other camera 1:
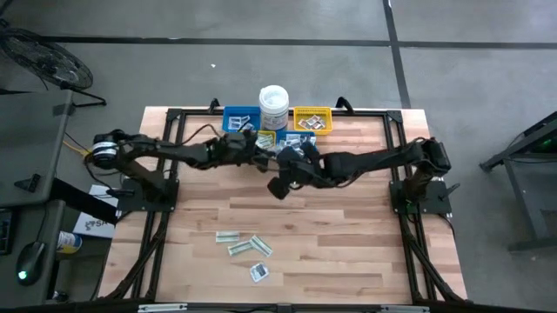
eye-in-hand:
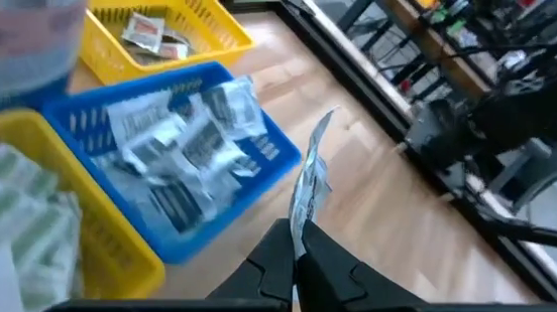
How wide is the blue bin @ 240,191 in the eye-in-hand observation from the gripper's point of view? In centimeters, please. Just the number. 11.2
